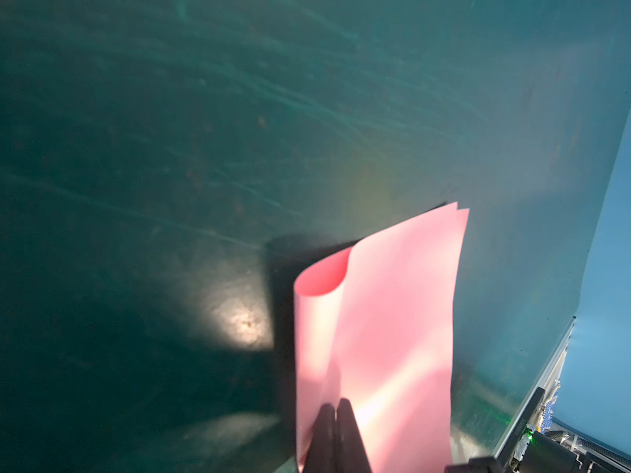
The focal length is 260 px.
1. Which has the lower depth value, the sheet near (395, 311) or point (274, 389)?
Point (274, 389)
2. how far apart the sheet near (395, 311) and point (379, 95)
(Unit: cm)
7.2 centimetres
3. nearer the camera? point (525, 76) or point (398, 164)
Point (398, 164)
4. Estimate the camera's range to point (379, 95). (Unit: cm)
8.0 centimetres
